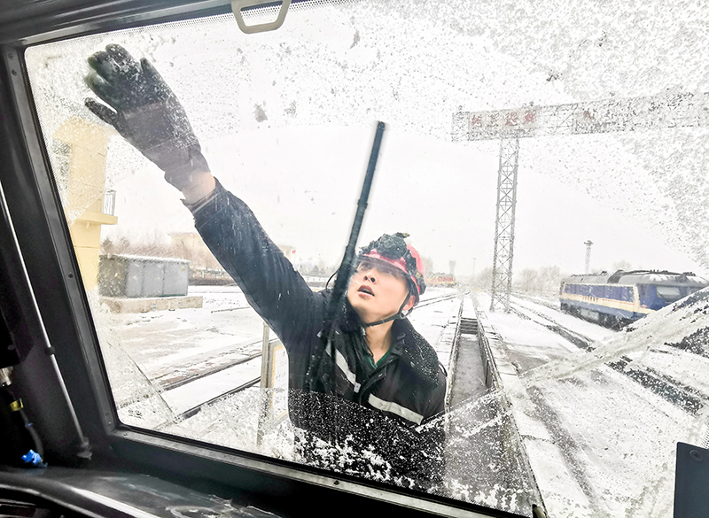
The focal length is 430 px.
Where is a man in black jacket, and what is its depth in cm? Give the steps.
Pixel: (359, 353)
Edge pixels: (100, 52), (440, 477)
Apparent size = sqrt((440 - 100)^2 + (477 - 52)^2) = 544 px
True size: about 124.1 cm
Depth = focal length * true size / apparent size = 430 * 124.1 / 544 = 98.1 cm
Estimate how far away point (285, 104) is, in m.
0.94
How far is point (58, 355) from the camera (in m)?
1.15
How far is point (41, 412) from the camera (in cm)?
114.5
